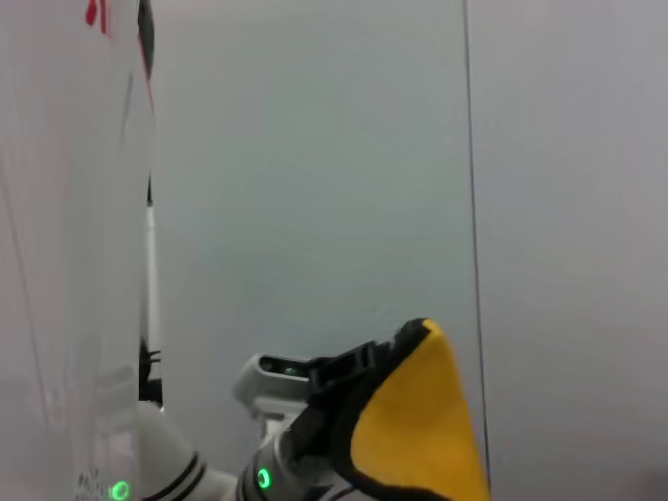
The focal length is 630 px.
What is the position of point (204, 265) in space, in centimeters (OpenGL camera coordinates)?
(-17.8, -1.7, -82.2)

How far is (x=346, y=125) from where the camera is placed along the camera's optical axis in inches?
32.57

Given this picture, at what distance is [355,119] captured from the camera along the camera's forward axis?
0.827 metres

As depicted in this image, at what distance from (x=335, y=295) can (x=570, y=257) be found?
31.4 centimetres

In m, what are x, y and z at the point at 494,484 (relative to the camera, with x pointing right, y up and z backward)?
(0.202, -0.307, -0.841)

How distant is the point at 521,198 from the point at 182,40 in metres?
0.485

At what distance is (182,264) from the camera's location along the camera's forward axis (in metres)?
0.820

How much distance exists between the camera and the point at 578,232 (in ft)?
2.754

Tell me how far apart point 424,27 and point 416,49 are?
29mm

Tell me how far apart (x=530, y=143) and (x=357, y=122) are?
23.0 centimetres

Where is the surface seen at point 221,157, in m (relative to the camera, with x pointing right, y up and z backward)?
(-0.154, 0.123, -0.820)

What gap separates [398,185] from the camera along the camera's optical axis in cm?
83.4

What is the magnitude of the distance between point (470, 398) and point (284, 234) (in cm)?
32.8

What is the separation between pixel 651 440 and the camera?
2.758 ft

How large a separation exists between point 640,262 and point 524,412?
250 millimetres

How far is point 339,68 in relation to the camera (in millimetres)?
823

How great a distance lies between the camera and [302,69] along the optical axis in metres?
0.820

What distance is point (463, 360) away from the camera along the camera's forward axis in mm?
839
